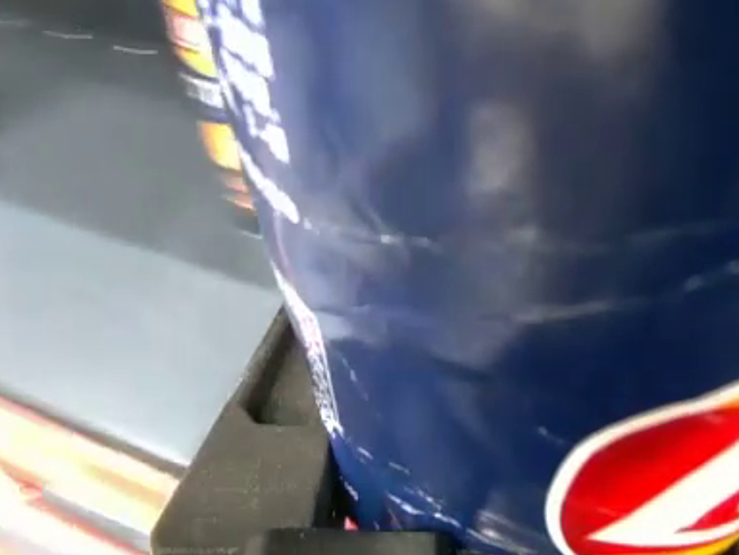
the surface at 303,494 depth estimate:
7.7 centimeters
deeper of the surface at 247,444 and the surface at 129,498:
the surface at 129,498
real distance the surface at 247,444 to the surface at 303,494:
1.1 centimeters
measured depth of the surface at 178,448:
38.7 centimeters
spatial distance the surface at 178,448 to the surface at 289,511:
33.7 centimeters
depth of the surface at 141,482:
37.7 centimeters
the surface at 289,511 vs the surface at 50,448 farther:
the surface at 50,448
